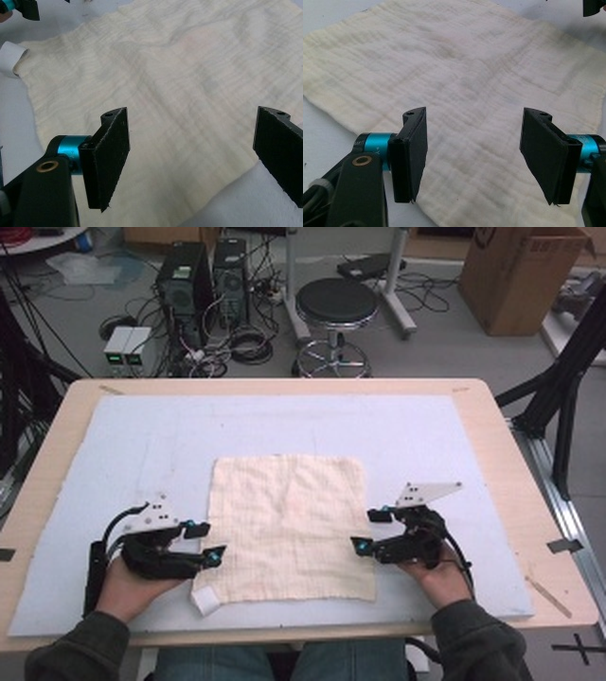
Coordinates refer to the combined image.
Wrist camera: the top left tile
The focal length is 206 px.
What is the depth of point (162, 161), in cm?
14.7
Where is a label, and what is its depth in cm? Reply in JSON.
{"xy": [9, 57], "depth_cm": 24.9}
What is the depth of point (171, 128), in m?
0.16
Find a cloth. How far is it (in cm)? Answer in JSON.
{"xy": [192, 71], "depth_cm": 19.6}
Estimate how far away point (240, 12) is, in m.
0.24
